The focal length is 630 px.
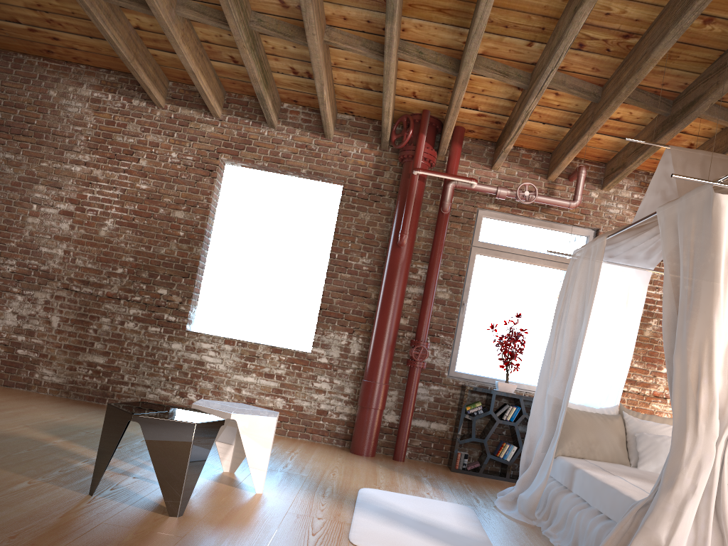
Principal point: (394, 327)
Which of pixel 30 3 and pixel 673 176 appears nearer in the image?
pixel 673 176

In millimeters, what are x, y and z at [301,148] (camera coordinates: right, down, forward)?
(-981, -1843, 6481)

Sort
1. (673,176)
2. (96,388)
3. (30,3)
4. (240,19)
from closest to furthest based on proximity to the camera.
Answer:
(673,176) < (240,19) < (30,3) < (96,388)

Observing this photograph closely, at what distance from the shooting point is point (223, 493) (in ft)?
12.5

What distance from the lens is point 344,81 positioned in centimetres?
578

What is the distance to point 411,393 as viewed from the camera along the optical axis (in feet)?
20.2

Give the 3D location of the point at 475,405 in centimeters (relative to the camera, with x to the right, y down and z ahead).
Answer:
(79, 77, 613)

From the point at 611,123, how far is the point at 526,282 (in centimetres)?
175

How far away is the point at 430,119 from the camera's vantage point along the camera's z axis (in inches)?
242

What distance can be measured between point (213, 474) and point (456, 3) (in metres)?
3.63

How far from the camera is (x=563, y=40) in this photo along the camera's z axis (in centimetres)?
409

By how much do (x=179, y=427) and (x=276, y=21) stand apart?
11.2 ft

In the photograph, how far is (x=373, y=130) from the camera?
6.51m

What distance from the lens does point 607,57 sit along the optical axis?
466 cm

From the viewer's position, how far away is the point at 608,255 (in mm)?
5118

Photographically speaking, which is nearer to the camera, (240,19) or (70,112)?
(240,19)

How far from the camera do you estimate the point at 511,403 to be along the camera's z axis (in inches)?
253

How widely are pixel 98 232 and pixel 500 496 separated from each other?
15.5 feet

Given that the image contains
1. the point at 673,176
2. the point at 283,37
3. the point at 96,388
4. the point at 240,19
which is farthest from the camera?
the point at 96,388

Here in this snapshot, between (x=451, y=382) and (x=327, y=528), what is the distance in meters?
3.15

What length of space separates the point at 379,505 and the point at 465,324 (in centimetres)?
278

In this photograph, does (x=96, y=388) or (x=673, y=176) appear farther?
(x=96, y=388)

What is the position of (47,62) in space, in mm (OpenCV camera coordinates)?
(-3584, -2726, 6451)
